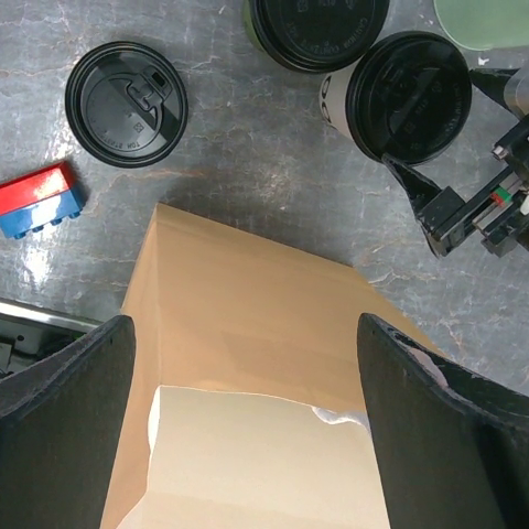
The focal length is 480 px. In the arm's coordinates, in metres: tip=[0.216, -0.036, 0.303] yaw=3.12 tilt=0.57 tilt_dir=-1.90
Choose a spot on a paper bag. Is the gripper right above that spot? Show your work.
Paper bag: pixel (244, 308)
Where the gripper would land: (181, 177)
Offset right in the image ≈ 0.021 m
Offset up in the image ≈ -0.047 m
Image right, in the arm's axes = (cos(yaw), sin(yaw)) = (cos(3.12), sin(3.12)) = (-1.000, 0.022)
Image up, in the arm's axes = (-sin(yaw), cos(yaw)) = (-0.022, -1.000)
Move = offset right × image right + offset up × image up = 0.021 × (-1.000, 0.022) + (-0.047) × (-0.022, -1.000) = (-0.020, 0.047) m
Target = tip + move = (0.216, -0.036) + (-0.020, 0.047) = (0.196, 0.011) m
Distance to move = √((-0.020)² + 0.047²) = 0.051 m
Lined up (within 0.02 m)? 0.051 ≥ 0.02, so no
